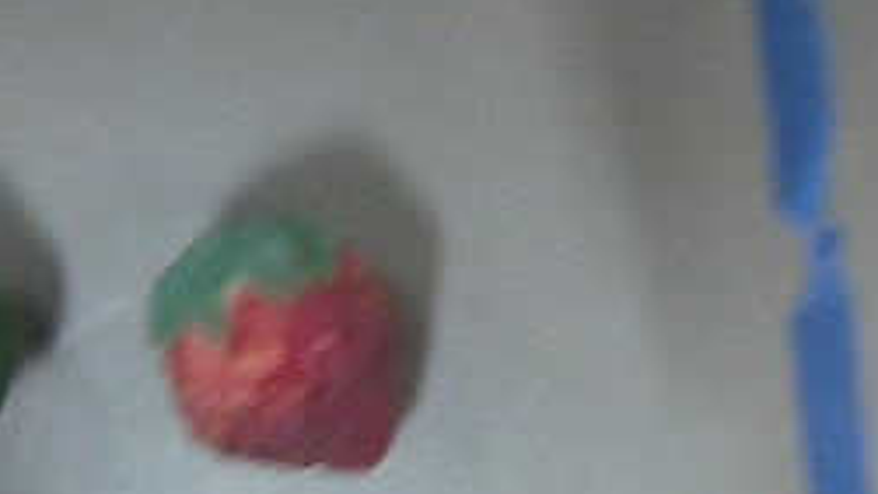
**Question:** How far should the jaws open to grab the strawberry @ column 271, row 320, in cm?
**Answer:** 3.1 cm

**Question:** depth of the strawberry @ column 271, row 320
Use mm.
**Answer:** 210 mm

